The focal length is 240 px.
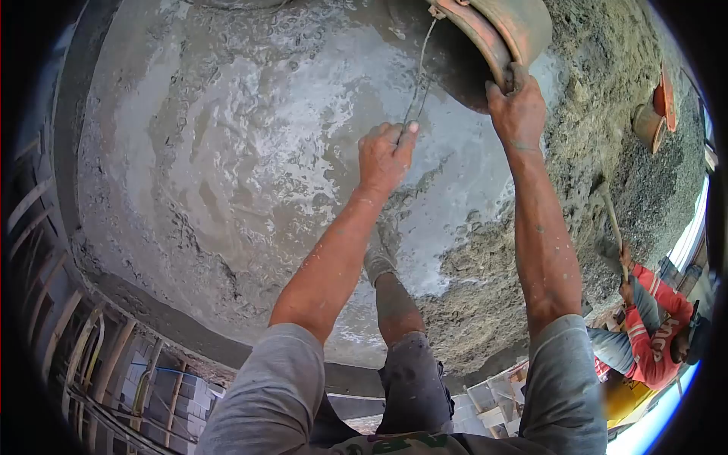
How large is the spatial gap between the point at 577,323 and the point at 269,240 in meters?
0.680

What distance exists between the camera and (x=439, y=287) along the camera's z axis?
0.726 metres

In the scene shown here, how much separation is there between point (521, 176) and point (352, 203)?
0.749ft

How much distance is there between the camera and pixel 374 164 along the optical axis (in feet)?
1.057

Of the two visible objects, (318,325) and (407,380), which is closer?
(318,325)

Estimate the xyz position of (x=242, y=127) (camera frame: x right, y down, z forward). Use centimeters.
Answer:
(-28.7, -23.0, 45.1)

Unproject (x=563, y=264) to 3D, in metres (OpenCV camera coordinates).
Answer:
(0.225, 0.044, 0.195)

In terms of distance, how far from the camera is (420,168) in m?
0.537

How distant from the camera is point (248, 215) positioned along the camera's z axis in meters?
0.577

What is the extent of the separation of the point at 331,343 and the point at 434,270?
50.5 centimetres

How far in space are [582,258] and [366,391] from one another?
1.453 m

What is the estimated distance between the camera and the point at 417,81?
16.54 inches

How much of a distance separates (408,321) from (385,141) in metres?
0.362

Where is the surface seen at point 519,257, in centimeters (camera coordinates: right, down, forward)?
(19.5, 3.9, 25.3)

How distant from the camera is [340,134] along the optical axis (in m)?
0.485

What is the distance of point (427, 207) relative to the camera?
1.905 ft

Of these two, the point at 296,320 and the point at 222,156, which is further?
the point at 222,156

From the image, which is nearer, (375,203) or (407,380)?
(375,203)

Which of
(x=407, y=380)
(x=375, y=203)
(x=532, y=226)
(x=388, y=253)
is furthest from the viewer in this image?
(x=388, y=253)

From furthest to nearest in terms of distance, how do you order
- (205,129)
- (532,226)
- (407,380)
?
(205,129), (407,380), (532,226)

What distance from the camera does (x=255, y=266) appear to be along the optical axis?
0.661 meters

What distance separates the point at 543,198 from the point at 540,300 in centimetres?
12.4

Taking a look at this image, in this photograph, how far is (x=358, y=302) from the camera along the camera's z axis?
2.484ft
